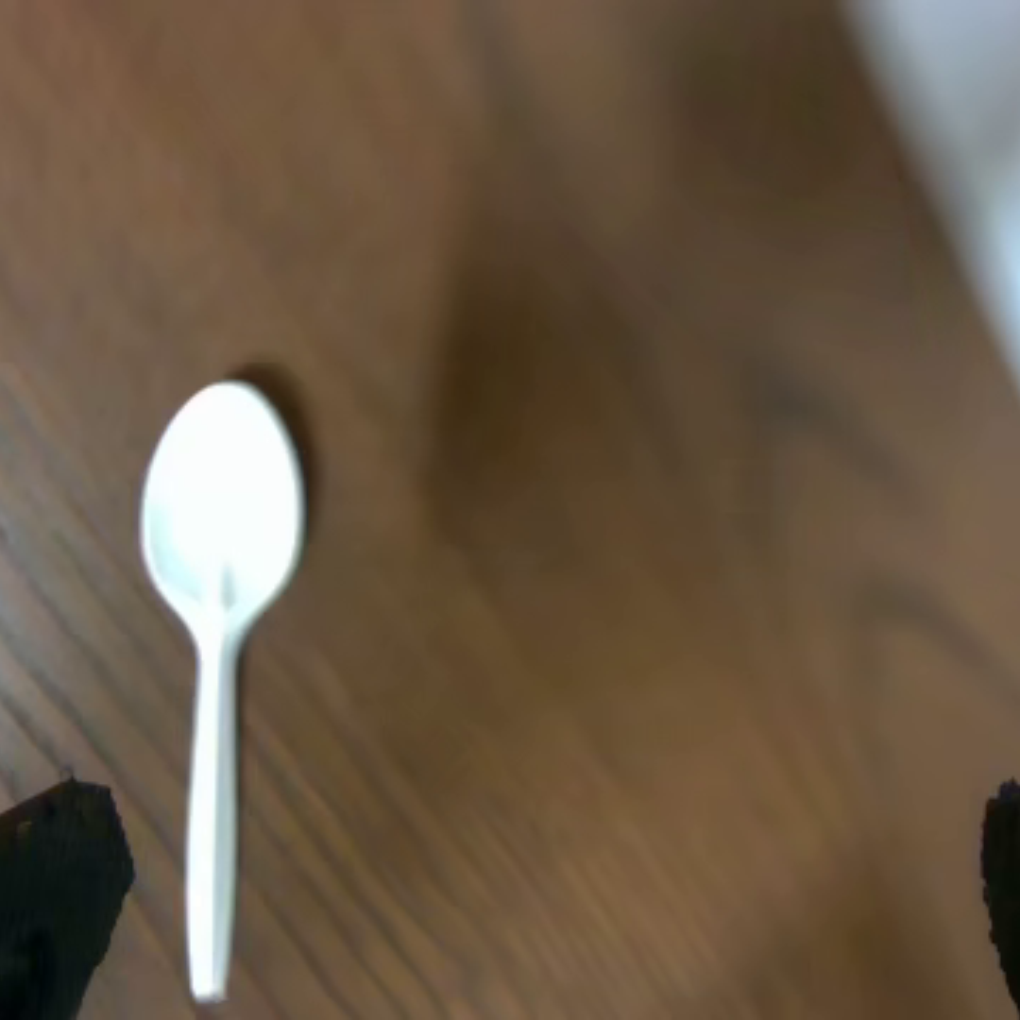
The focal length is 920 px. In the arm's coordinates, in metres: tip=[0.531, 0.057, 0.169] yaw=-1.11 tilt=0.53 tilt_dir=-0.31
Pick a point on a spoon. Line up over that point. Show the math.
Spoon: at (225, 477)
Where the gripper would land: (301, 583)
Offset right in the picture ≈ -0.021 m
Offset up in the picture ≈ 0.030 m
Picture right, in the arm's axes = (cos(yaw), sin(yaw)) = (cos(-1.11), sin(-1.11)) = (0.445, -0.896)
Picture up, in the arm's axes = (-sin(yaw), cos(yaw)) = (0.896, 0.445)
Move = offset right * picture right + offset up * picture up = -0.021 * (0.445, -0.896) + 0.030 * (0.896, 0.445) = (0.018, 0.032) m
New position = tip + move = (0.531, 0.057) + (0.018, 0.032) = (0.549, 0.089) m
Distance to move = sqrt(0.018^2 + 0.032^2) = 0.037 m
Already lined up (within 0.02 m)? 0.037 >= 0.02, so no
